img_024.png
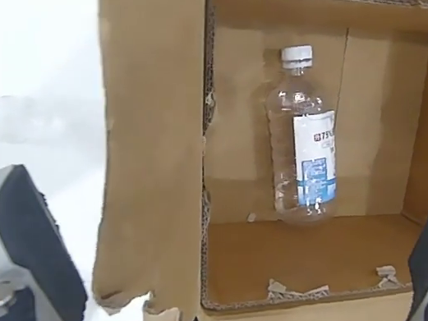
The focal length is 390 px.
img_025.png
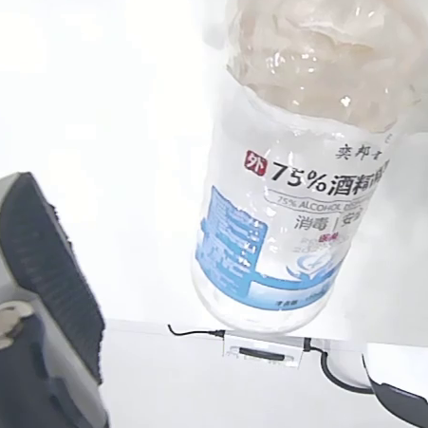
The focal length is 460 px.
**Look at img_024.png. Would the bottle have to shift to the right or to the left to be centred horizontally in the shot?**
left

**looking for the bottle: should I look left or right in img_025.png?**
right

